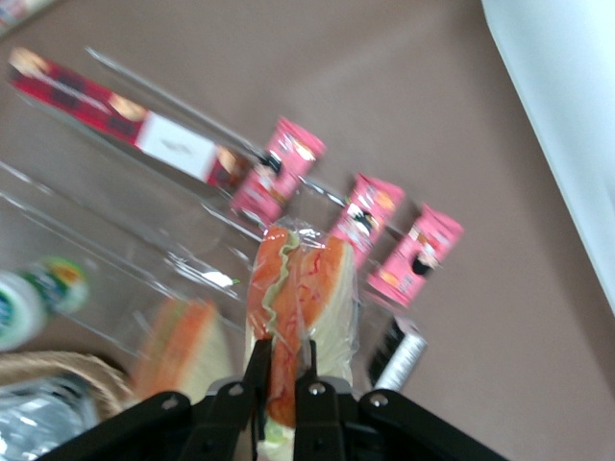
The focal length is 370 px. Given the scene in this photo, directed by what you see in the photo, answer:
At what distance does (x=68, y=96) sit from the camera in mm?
370

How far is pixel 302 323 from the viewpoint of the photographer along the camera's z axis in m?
0.162

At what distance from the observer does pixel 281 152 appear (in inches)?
16.68

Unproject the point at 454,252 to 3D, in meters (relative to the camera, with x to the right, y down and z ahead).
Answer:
(0.196, 0.029, 0.508)

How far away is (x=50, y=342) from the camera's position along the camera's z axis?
0.518 meters

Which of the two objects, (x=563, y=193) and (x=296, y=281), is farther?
(x=563, y=193)

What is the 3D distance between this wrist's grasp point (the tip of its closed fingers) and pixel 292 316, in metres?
0.018

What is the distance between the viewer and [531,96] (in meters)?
0.479

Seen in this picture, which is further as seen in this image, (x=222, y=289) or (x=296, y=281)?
(x=222, y=289)

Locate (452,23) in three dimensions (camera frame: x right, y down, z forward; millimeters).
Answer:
(181, -269, 474)

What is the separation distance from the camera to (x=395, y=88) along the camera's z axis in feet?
1.582

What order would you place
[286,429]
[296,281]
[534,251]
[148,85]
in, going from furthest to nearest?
1. [534,251]
2. [148,85]
3. [296,281]
4. [286,429]

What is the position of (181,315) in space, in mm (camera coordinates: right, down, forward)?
(-116, 75, 328)

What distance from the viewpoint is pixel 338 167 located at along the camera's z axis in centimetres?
49.3

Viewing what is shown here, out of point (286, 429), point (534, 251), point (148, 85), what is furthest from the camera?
point (534, 251)

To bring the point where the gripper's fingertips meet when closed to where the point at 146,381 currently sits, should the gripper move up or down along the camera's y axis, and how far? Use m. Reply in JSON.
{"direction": "down", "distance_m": 0.058}

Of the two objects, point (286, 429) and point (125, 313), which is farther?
point (125, 313)

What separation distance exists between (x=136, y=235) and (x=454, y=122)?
45.1 centimetres

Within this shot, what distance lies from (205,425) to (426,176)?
461 mm

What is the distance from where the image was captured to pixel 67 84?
0.369m

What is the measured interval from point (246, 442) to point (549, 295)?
1.793 feet

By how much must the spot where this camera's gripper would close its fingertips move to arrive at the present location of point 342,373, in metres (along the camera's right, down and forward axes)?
(0.023, 0.008, 0.004)

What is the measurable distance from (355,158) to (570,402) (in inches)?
18.70

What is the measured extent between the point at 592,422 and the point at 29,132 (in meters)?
0.888

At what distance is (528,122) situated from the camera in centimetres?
48.9

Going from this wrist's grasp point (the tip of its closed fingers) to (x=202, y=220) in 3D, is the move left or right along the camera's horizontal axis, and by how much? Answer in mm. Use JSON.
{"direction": "left", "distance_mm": 137}

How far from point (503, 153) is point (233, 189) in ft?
1.190
